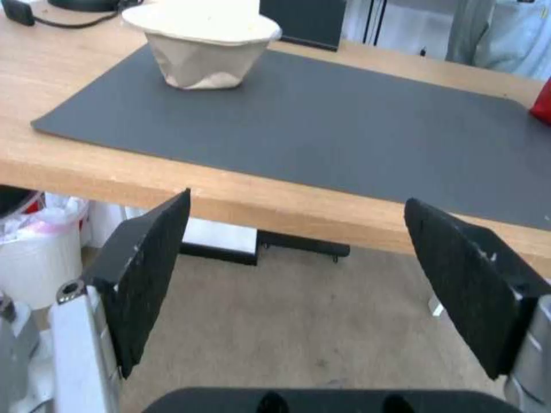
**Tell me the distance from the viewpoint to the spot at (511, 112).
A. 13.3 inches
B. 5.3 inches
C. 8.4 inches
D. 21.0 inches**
D

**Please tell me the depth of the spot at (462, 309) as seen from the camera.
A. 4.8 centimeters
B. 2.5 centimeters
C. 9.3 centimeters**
C

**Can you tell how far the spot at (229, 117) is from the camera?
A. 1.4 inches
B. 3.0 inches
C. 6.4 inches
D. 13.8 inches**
D

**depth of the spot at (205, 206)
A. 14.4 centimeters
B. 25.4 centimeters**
B

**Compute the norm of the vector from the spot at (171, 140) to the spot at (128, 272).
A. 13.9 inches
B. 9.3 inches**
B

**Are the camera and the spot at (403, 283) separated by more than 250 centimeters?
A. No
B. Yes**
A

